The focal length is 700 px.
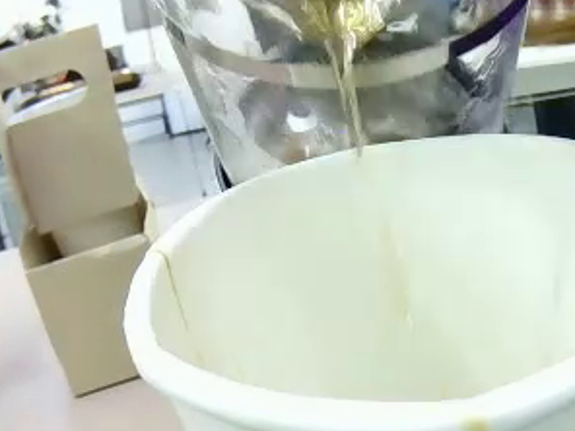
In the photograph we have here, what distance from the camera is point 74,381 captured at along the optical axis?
452mm

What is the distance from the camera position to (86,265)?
0.43 metres

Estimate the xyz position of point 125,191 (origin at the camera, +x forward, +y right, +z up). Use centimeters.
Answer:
(52.4, -12.2, 1.9)

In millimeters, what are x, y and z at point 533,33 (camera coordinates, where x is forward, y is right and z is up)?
(1789, 645, 501)

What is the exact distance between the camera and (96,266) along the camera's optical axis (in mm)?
429

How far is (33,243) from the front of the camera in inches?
19.46

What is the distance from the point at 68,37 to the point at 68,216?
0.13 metres

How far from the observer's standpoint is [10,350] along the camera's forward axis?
53.5cm

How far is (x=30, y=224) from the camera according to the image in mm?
494

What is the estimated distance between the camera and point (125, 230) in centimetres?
54.4

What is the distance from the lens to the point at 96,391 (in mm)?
455

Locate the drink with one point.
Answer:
(342, 65)
